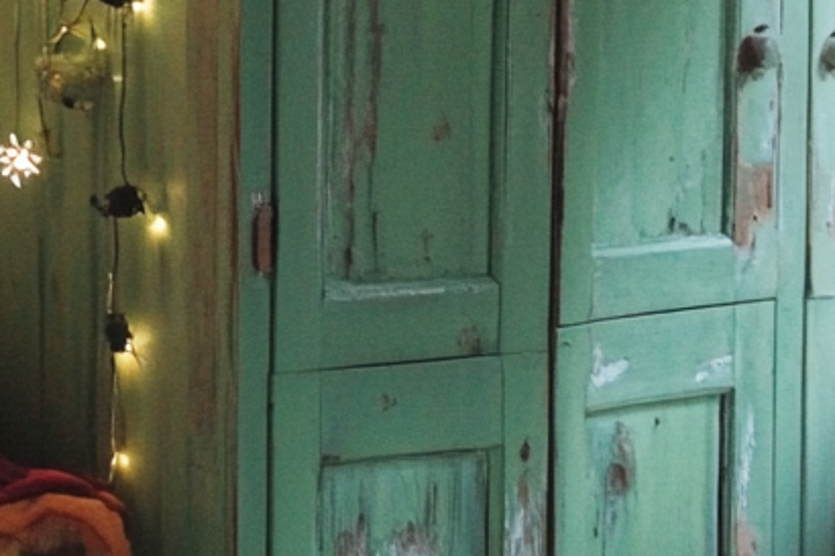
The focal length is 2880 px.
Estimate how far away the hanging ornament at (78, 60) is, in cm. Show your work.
Endpoints: (73, 22), (73, 109)
Physical span ≈ 10.1 cm
Span in the image = 109 - 22 = 87 px
Distance from the camera = focal length * physical span / span in the image = 2880 * 10.1 / 87 = 334.3 cm
